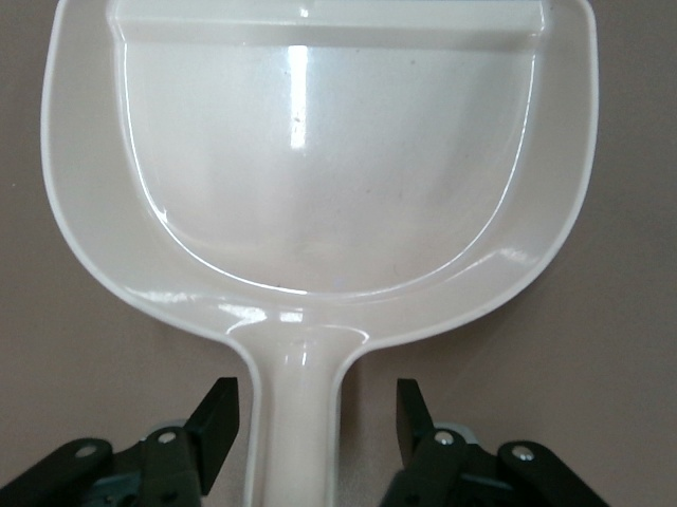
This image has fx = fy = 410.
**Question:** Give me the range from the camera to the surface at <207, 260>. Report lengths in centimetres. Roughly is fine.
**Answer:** Around 19 cm

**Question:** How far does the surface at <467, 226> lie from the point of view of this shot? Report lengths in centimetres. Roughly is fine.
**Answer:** Around 20 cm

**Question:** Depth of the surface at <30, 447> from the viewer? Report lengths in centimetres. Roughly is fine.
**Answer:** Around 21 cm

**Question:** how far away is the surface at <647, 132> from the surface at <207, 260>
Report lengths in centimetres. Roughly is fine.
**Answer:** Around 22 cm

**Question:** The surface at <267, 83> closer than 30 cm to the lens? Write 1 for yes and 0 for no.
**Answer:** 1

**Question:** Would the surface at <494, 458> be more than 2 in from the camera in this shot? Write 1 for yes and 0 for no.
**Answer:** 1

